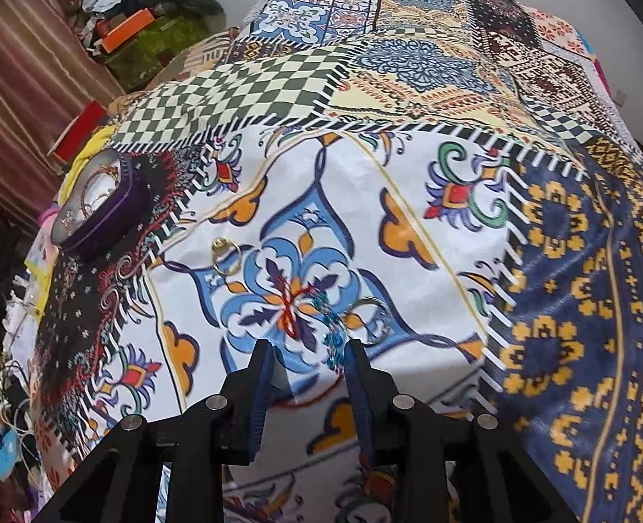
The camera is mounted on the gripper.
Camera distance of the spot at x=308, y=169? 13.9 centimetres
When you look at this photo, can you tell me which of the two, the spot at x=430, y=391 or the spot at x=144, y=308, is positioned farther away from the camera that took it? The spot at x=144, y=308
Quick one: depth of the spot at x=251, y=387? 8.2 centimetres
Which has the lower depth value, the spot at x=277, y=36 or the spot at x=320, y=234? The spot at x=320, y=234
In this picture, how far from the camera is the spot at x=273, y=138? 15.0 centimetres
